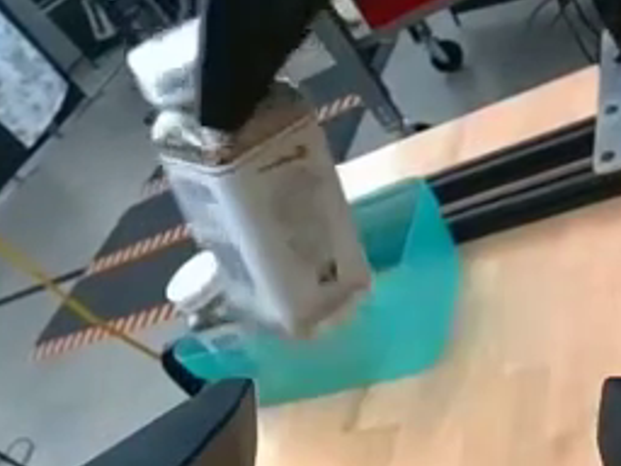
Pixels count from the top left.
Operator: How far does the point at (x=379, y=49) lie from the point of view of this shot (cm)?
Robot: Maybe 242.0 cm.
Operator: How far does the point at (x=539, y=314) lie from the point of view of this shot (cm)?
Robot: Maybe 46.2 cm.
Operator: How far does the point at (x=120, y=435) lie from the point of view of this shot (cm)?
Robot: Maybe 241.9 cm.
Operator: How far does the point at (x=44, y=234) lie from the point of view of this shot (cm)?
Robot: Maybe 456.2 cm.
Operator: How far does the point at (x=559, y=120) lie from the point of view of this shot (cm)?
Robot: Maybe 60.4 cm.
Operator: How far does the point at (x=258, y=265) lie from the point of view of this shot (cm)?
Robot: Maybe 25.0 cm.
